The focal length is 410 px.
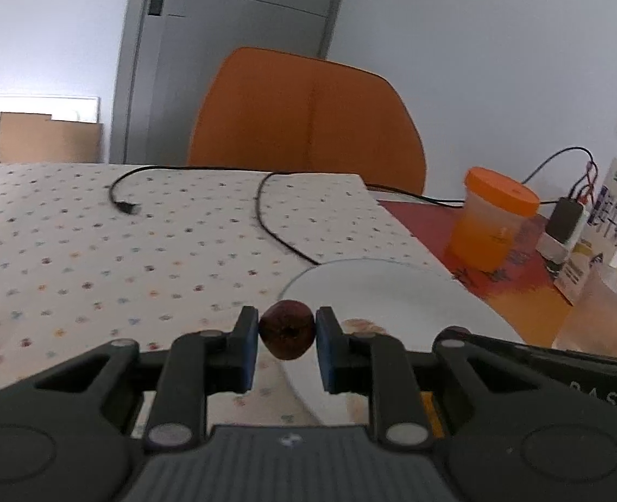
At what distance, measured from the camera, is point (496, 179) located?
45.9 centimetres

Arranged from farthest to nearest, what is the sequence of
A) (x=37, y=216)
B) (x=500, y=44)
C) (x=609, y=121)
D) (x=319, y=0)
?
(x=319, y=0) > (x=500, y=44) > (x=609, y=121) > (x=37, y=216)

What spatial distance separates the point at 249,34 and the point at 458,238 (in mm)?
1387

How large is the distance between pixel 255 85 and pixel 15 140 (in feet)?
3.976

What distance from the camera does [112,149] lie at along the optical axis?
151.8 centimetres

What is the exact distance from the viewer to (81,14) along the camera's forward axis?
117.1 cm

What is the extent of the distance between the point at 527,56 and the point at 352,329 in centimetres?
90.0

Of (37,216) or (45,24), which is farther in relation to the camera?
(45,24)

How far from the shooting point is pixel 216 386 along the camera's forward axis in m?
0.099

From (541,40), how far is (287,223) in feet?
2.688

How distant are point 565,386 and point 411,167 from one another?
2.471ft

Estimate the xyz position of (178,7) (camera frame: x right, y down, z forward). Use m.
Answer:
(-0.499, -0.935, 1.307)

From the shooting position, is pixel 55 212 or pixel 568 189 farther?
pixel 568 189

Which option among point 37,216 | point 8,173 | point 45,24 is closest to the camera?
point 37,216

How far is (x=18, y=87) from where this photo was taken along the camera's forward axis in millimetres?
1205

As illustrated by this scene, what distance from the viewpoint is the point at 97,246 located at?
1.043ft

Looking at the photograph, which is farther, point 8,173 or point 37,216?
point 8,173

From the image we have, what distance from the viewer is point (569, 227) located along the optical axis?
22.01 inches

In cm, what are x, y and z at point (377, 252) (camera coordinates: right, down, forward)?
(7.5, 0.2, 44.1)

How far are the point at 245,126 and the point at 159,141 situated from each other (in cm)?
108.1

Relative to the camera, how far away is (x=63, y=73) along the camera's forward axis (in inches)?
49.83

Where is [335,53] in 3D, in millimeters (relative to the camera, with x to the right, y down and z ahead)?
(123, -849, 1600)

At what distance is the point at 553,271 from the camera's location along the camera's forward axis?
541mm
